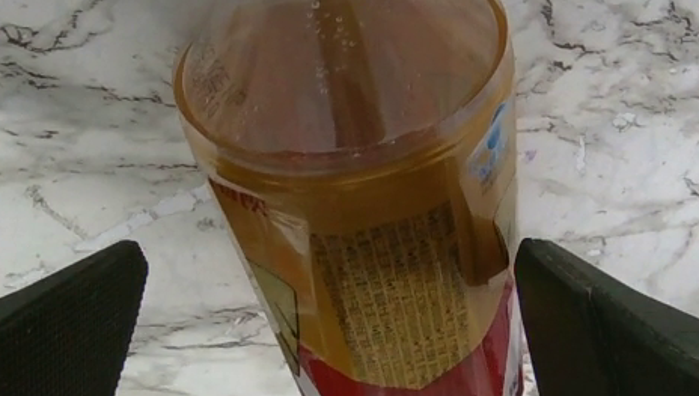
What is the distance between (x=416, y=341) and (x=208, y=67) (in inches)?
2.88

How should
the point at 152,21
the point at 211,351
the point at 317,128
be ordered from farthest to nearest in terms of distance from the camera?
the point at 211,351, the point at 152,21, the point at 317,128

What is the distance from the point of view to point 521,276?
0.15 m

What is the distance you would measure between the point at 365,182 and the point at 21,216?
0.12 meters

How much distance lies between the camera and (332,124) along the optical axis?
0.359 ft

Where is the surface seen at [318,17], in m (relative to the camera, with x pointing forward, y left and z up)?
(0.117, 0.006, 0.033)

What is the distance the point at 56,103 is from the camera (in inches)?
6.27

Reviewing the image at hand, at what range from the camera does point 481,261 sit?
0.445 feet

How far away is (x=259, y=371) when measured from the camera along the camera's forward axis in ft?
0.91

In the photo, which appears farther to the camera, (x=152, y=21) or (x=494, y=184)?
(x=152, y=21)

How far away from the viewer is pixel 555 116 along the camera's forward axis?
0.20 metres

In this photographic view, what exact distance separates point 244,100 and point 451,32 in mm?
39

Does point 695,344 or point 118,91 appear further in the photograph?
point 118,91

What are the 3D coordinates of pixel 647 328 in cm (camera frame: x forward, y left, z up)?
(9.2, -4.2, -1.8)

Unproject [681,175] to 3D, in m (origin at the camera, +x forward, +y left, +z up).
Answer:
(0.237, -0.123, 0.008)

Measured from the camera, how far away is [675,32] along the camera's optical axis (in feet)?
0.61

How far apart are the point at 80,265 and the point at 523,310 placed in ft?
0.31

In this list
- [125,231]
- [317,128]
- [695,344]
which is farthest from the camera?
[125,231]

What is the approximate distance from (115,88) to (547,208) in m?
0.15

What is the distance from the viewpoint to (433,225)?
120mm

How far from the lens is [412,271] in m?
0.13

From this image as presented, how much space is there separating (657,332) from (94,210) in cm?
15.2

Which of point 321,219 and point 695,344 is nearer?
point 695,344
